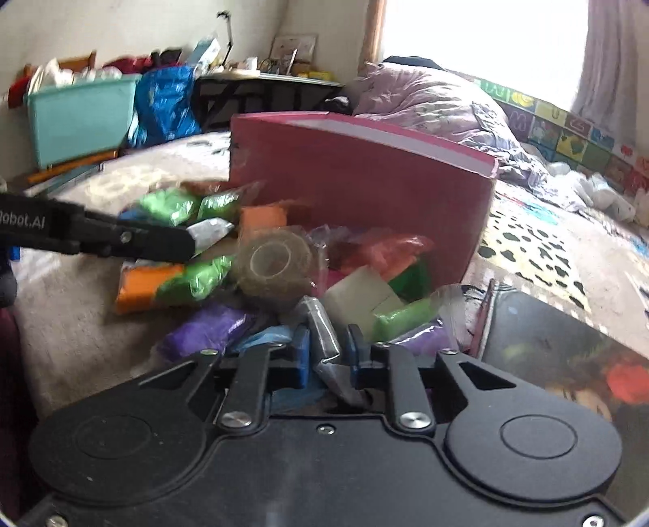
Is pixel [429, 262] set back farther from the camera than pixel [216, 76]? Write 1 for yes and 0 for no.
0
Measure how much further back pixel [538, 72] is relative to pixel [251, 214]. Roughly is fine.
About 0.85 m.
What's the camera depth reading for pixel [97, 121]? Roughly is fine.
Somewhere near 0.78 m.
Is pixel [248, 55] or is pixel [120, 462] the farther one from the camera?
The farther one is pixel [248, 55].
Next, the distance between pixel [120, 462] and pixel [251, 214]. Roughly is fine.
That's roughly 0.21 m.
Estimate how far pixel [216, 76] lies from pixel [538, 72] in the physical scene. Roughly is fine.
It's about 1.64 m.
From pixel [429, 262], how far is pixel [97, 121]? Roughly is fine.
Approximately 1.19 m.
